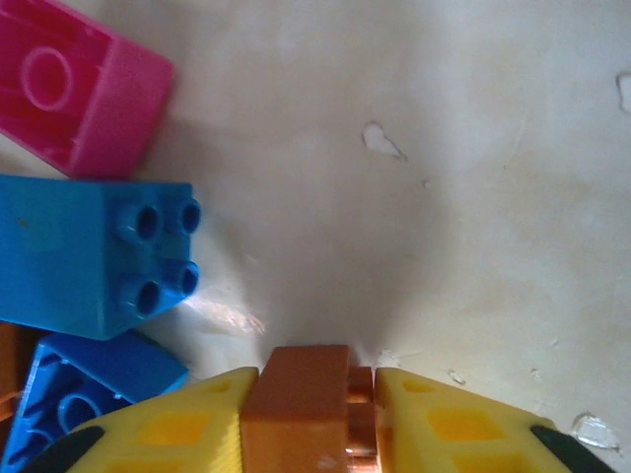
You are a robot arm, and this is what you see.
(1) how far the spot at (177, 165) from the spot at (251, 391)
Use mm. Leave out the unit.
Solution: 61
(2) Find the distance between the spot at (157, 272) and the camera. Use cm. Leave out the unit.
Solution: 8.7
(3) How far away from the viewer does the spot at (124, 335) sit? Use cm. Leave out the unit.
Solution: 10.6
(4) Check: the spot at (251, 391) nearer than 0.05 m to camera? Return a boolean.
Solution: false
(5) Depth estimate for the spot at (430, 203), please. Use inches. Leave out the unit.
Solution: 3.5
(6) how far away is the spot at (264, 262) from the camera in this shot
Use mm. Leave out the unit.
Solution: 100
